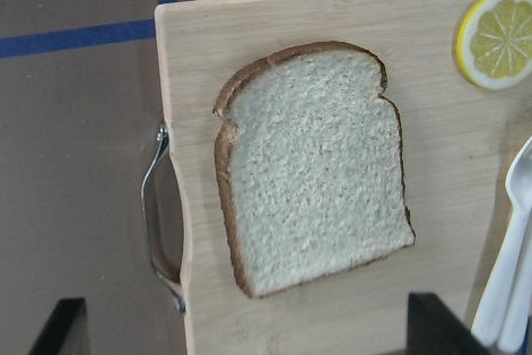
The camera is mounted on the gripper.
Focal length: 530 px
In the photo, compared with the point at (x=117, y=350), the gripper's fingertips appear higher.
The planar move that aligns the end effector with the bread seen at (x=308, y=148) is 4.5 centimetres to the right and 2.7 centimetres up.
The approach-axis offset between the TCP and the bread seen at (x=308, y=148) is 13.1 centimetres.
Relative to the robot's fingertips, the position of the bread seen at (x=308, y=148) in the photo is higher.
